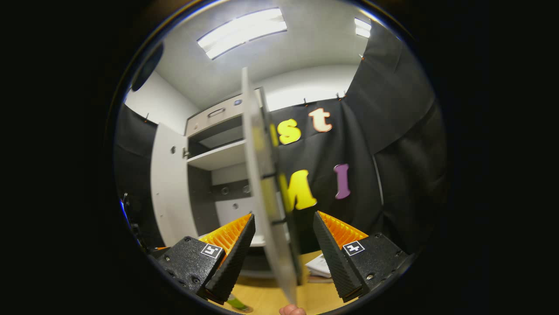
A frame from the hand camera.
Find the distance between the surface at 380,108 and the camera. [centimeters] Leave out the unit.
61.6
What's the camera's distance to the surface at 296,121, in centimeters? Leave out the unit.
100.8
What is the distance between the camera and the surface at 291,91, in centimeters? Leave out the unit.
110.8
Not the pixel distance, the real one: how far is the surface at 296,121 from the surface at 237,212, in centimeters? Leave out the unit.
87.7
Checking: how far is the surface at 237,212 from my camera right now, in centimeters? Leave out the unit.
75.5
Tell me how far into the scene the surface at 282,103 sits, measured from the camera. [centimeters] Leave out the unit.
108.2
Can you measure the surface at 291,91 to the surface at 315,106, in centimeters? Leave out the unit.
33.8
What distance separates the surface at 282,103 from the surface at 353,156, in centimeters? Leave out the unit.
81.2
